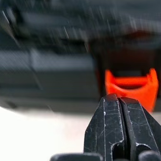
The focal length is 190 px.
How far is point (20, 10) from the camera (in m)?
0.093
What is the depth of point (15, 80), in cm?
11.6
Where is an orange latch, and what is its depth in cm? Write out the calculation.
Location: (132, 85)
Edge pixels: (106, 92), (157, 89)
Apparent size = √((157 − 106)² + (92 − 89)²) = 51 px
Physical size ≈ 3.2 cm
Depth = focal length × physical size ÷ apparent size = 190 × 3.2 ÷ 51 = 11.9 cm
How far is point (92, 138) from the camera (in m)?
0.073
